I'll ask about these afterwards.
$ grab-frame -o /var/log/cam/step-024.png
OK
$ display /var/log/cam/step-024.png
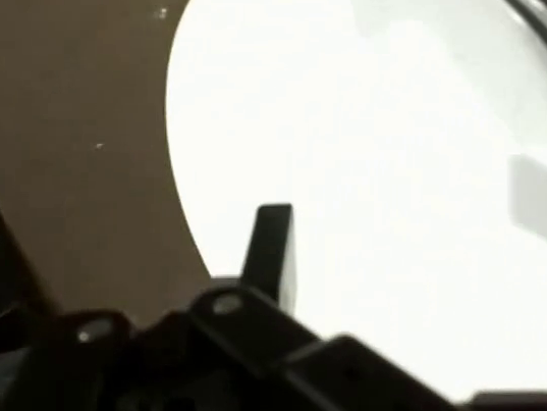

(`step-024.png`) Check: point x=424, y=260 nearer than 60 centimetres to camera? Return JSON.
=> {"estimate": true}
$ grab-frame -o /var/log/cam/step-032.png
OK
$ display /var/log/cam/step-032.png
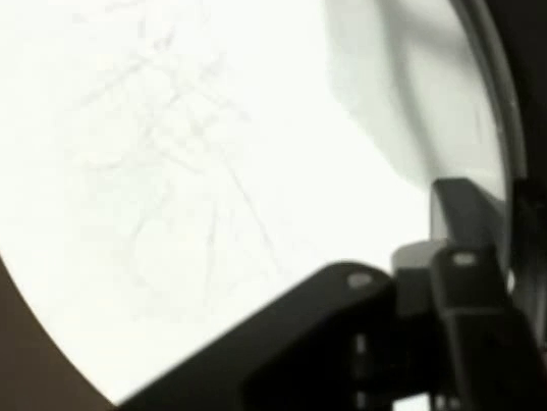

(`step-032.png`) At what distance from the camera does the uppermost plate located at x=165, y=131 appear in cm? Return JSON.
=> {"estimate_cm": 23.8}
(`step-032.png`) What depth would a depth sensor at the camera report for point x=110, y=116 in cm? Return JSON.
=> {"estimate_cm": 24.9}
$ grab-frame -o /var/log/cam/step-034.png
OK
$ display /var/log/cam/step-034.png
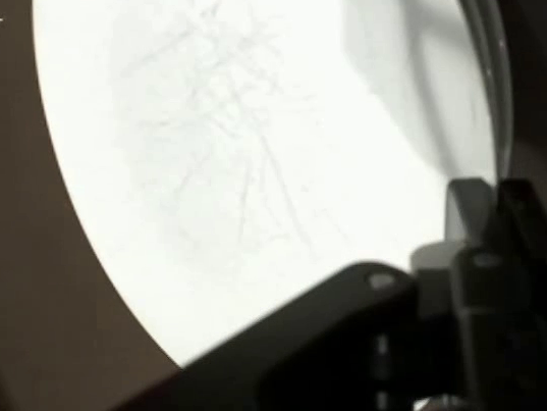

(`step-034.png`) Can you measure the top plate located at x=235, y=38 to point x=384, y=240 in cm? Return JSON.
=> {"estimate_cm": 7.5}
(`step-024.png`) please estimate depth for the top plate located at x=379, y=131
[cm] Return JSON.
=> {"estimate_cm": 25.6}
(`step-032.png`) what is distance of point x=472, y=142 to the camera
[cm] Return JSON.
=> {"estimate_cm": 16.3}
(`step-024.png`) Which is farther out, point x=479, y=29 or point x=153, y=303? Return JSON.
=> {"estimate": "point x=153, y=303"}
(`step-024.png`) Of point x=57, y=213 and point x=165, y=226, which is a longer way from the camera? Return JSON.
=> {"estimate": "point x=57, y=213"}
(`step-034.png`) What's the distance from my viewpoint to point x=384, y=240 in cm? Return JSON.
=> {"estimate_cm": 20.6}
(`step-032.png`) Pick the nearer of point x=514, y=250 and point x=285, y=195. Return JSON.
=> {"estimate": "point x=514, y=250"}
